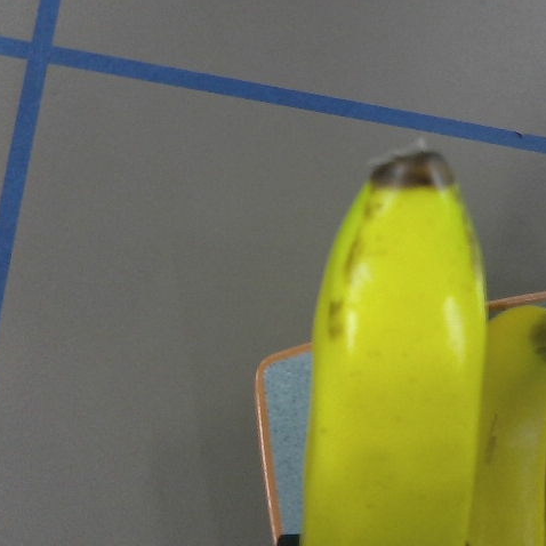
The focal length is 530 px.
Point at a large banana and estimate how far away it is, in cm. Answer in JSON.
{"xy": [400, 311], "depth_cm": 11.4}
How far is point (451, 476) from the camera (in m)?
0.119
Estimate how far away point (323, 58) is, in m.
0.300
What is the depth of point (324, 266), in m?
0.290
